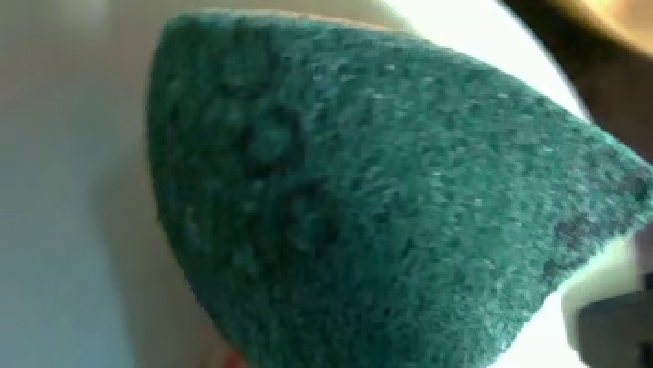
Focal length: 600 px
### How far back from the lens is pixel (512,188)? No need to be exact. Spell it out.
Seven centimetres

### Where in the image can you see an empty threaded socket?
Empty threaded socket not found

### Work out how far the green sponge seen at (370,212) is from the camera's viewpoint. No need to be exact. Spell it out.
Seven centimetres

